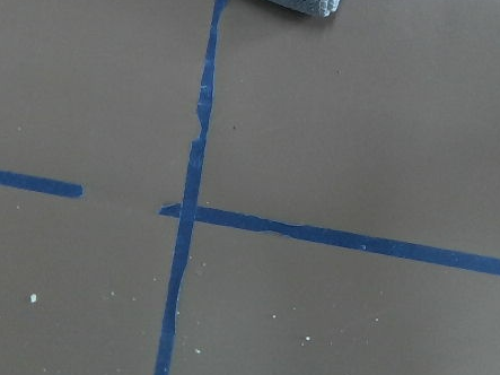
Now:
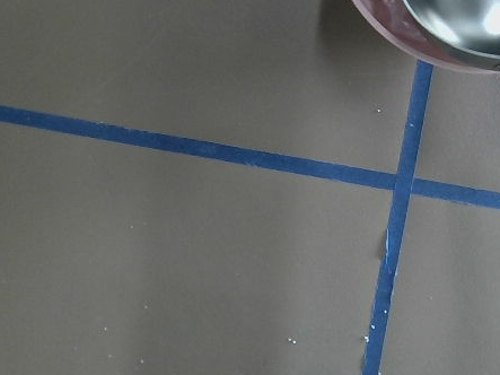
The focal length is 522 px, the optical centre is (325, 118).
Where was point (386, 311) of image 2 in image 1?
out of view
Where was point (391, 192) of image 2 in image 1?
out of view
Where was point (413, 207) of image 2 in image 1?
out of view
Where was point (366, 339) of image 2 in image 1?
out of view
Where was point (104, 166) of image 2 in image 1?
out of view
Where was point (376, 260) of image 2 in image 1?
out of view
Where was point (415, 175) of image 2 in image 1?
out of view
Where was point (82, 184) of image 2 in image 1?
out of view
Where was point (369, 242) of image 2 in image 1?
out of view
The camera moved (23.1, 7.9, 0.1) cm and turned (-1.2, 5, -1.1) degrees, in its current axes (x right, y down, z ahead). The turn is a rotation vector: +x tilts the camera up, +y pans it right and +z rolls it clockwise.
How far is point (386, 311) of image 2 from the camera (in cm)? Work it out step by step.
In image 1: out of view, so can't triangulate
Depth by eye ≈ 31.5 cm
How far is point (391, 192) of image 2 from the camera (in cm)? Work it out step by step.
In image 1: out of view, so can't triangulate
Depth by eye ≈ 31.4 cm
